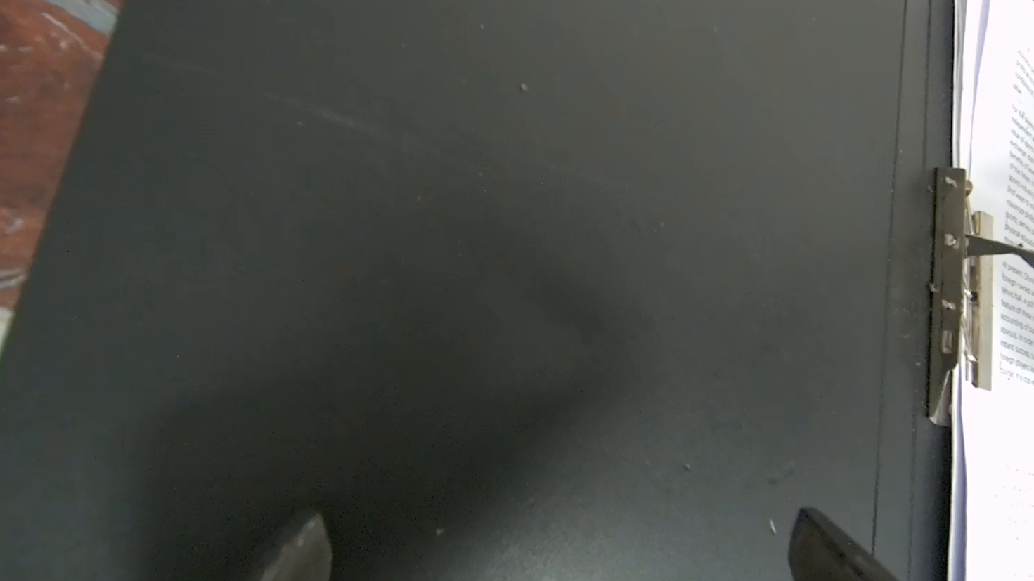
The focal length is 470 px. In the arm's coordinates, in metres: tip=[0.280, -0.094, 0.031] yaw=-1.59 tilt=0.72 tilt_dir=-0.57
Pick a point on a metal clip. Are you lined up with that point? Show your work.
Metal clip: pixel (950, 286)
Going straight down, the gripper lands at: (513, 505)
Offset right in the image ≈ 0.184 m
Offset up in the image ≈ 0.055 m
Image right, in the arm's axes = (cos(yaw), sin(yaw)) = (cos(-1.59), sin(-1.59)) = (-0.019, -1.000)
Image up, in the arm's axes = (-sin(yaw), cos(yaw)) = (1.000, -0.019)
Move = offset right × image right + offset up × image up = 0.184 × (-0.019, -1.000) + 0.055 × (1.000, -0.019) = (0.052, -0.185) m
New position = tip + move = (0.280, -0.094) + (0.052, -0.185) = (0.332, -0.279) m
Length of the move = √(0.052² + (-0.185)²) = 0.192 m
Lined up (within 0.02 m)? 0.192 ≥ 0.02, so no
